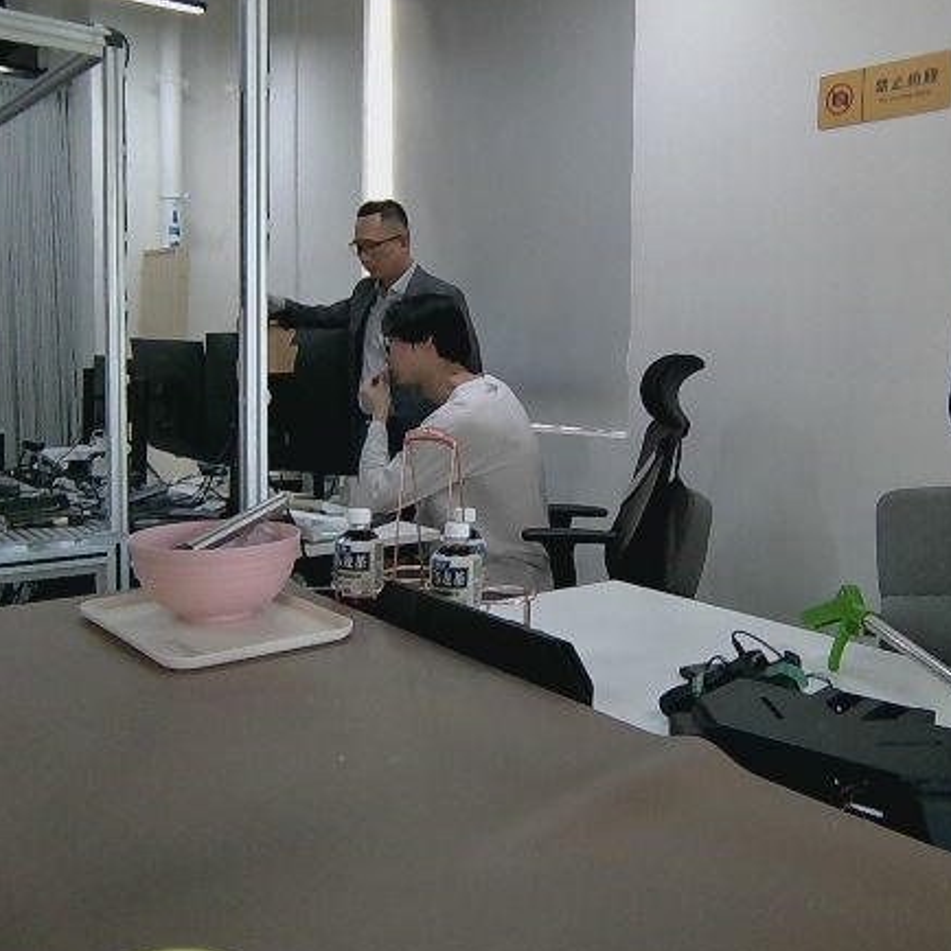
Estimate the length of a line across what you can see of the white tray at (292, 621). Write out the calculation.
Actual span: about 26.9 cm
Edge pixels: (105, 629), (349, 632)
Span in pixels = sqrt((349 - 105)^2 + (632 - 629)^2) = 244 px
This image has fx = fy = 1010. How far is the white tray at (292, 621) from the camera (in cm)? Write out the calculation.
Distance = focal length * actual span / span in pixels = 1010 * 26.9 / 244 = 111.3 cm
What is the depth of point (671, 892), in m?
0.610
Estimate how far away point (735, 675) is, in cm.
102.9
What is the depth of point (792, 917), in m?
0.584
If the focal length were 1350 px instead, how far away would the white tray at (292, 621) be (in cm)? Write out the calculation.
Distance = focal length * actual span / span in pixels = 1350 * 26.9 / 244 = 148.8 cm
